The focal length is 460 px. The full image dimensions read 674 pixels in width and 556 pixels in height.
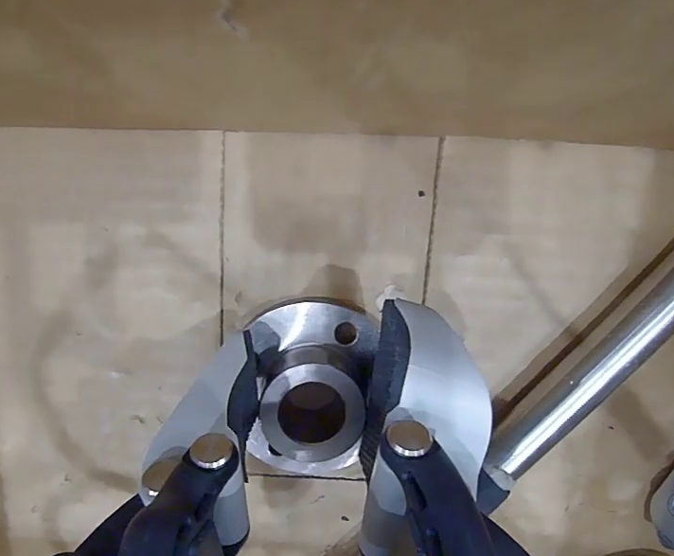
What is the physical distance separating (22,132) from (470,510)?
0.168 meters

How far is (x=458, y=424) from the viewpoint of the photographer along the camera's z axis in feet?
0.312

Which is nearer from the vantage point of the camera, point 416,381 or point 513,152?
point 416,381

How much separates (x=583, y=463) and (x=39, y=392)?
0.655 ft

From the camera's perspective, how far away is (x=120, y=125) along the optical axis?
14.5 centimetres

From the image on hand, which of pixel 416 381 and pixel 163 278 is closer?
pixel 416 381

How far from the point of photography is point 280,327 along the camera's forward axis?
5.78 inches

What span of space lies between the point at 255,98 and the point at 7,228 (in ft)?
0.318

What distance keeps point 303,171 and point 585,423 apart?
132 mm

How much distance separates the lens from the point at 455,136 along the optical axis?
149mm

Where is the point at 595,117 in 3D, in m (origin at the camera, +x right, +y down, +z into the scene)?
(0.070, -0.043, 0.129)

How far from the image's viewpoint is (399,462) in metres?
0.082

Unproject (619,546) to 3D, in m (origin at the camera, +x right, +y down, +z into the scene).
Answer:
(0.109, 0.103, 0.162)

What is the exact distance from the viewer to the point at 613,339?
0.145 metres

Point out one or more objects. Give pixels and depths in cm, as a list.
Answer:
- steel rod (623,349): 14.3 cm
- flanged steel bushing (310,418): 12.3 cm

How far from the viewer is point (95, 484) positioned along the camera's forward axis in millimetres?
160

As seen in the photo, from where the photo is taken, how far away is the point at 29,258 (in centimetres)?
15.1

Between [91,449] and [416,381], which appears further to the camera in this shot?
[91,449]
